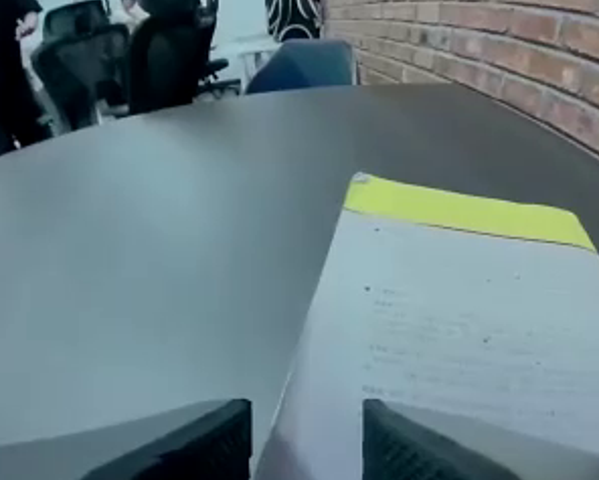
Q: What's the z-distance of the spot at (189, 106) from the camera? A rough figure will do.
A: 56 cm
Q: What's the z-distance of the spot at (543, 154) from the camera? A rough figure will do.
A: 33 cm
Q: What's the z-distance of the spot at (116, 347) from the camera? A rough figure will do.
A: 15 cm
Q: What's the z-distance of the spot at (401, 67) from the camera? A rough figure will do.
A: 86 cm
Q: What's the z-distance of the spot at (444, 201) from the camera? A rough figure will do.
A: 24 cm
